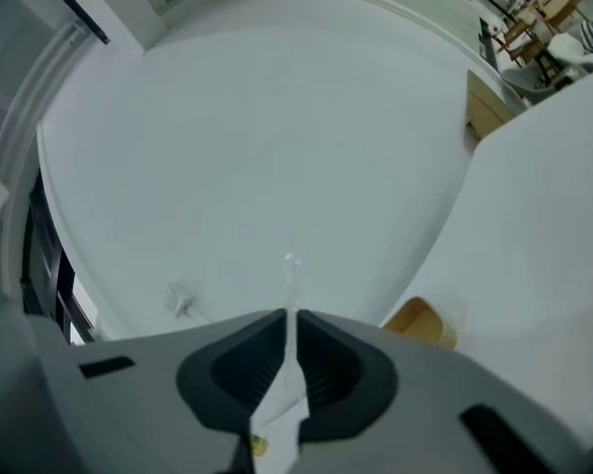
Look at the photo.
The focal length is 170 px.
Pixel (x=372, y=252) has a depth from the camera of 50 cm.
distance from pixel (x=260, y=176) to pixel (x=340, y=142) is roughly 27 cm
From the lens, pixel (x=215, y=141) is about 49 cm away.
